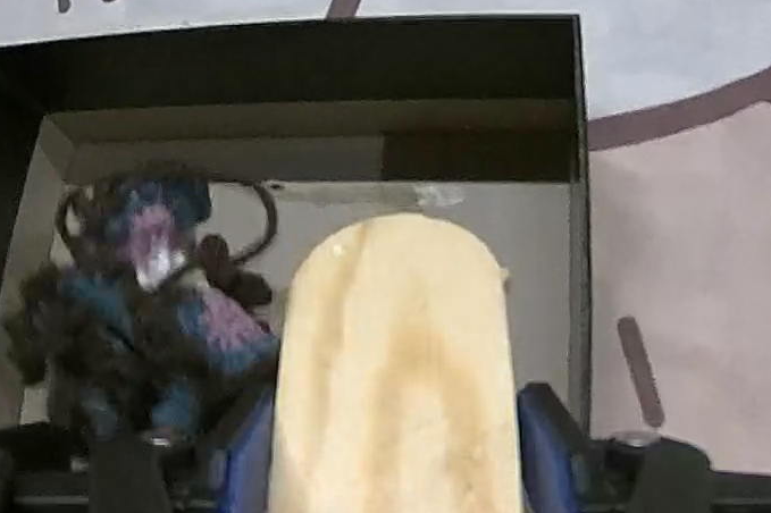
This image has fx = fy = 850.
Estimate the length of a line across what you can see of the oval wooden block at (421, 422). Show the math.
Actual size ≈ 3.7 cm
Opposite edges: (275, 422), (516, 422)
Size in pixels = 516 − 275 = 241 px
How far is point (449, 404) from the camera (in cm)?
12.7
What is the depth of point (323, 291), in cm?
14.5
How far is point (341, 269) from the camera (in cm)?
14.8
